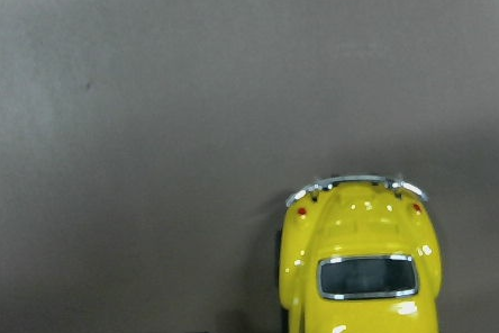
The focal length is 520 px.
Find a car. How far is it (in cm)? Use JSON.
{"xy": [360, 257], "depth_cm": 13.8}
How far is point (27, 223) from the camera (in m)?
0.160
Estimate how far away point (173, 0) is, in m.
0.156
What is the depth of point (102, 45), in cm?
15.6
